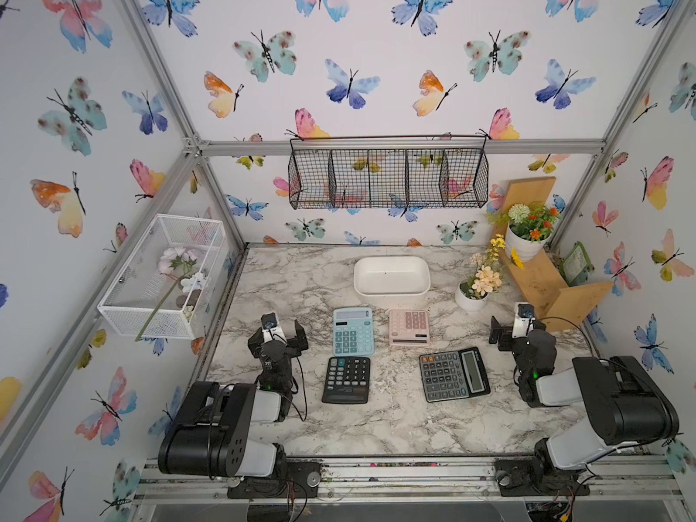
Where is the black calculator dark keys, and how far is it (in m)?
(346, 380), 0.881 m
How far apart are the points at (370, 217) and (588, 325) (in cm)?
81.4
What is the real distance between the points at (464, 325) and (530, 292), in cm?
22.6
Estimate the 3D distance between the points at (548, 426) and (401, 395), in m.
0.38
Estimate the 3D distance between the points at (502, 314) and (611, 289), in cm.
31.0
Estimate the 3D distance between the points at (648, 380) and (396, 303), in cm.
67.8
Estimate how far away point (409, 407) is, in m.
0.86
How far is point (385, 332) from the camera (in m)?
1.00
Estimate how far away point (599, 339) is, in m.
1.03
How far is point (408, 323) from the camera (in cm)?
100.3
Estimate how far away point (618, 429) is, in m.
0.45
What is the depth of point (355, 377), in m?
0.89
